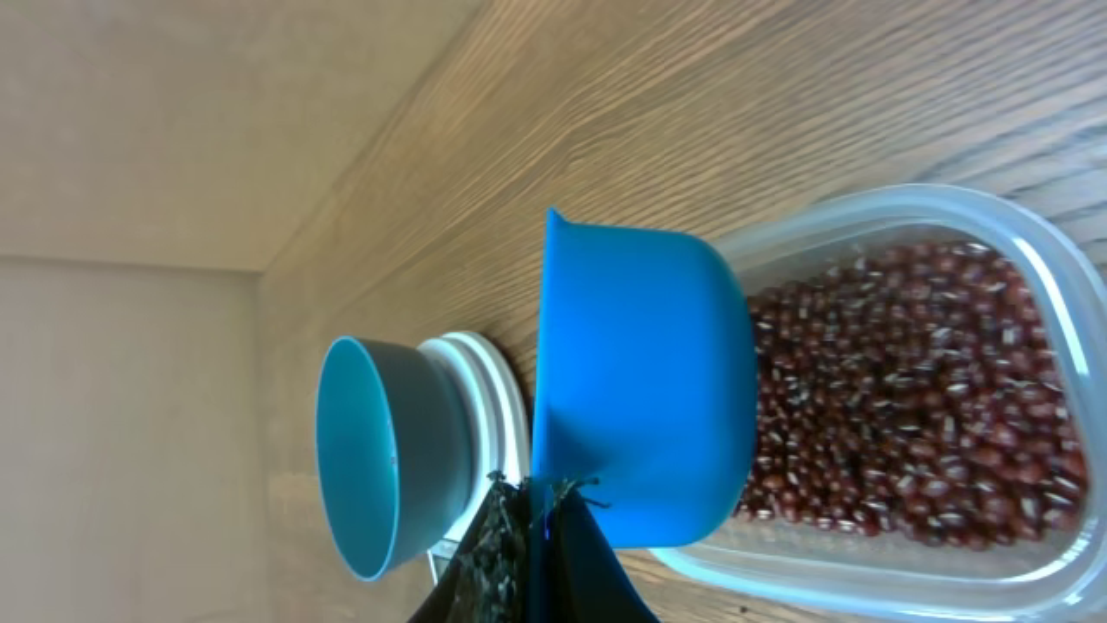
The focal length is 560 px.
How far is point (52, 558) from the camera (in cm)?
86.2
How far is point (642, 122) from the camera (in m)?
0.316
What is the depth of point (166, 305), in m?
0.993
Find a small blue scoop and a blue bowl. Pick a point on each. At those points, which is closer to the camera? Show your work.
Small blue scoop: pixel (609, 381), depth ≈ 10.6 cm
Blue bowl: pixel (393, 414), depth ≈ 33.4 cm
Depths: 10.6 < 33.4
Closer: small blue scoop
